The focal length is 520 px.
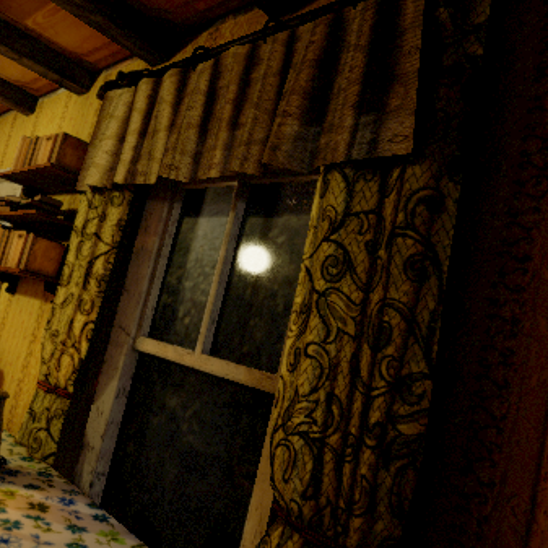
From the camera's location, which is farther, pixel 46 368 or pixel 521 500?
pixel 46 368

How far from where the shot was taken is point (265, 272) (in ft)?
5.99

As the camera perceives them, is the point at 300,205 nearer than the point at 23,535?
No

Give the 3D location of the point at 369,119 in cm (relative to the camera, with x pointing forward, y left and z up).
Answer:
(133, -24, 39)

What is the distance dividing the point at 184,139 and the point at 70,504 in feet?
4.38

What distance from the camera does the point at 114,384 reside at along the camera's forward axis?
84.2 inches

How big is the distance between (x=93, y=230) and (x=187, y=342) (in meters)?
0.74

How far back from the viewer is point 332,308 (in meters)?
1.32

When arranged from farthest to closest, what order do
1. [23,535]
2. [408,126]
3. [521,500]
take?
[23,535]
[408,126]
[521,500]

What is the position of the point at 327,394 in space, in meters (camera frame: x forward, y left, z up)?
(1.28, -0.13, -0.29)

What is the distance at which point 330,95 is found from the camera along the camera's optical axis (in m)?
1.48

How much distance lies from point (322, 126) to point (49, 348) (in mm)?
1601

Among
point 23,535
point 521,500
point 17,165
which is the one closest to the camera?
point 521,500

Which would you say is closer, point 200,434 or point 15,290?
point 200,434

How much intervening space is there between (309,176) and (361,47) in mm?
461

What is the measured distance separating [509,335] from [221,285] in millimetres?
1033

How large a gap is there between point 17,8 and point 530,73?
2.49 meters

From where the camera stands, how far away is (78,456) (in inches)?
83.8

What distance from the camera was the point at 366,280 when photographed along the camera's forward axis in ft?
4.26

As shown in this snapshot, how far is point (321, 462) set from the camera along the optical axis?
1236 millimetres

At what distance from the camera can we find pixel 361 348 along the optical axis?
1.25m

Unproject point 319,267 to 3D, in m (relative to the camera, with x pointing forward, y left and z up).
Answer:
(1.36, -0.11, 0.02)

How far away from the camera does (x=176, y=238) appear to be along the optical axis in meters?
2.23
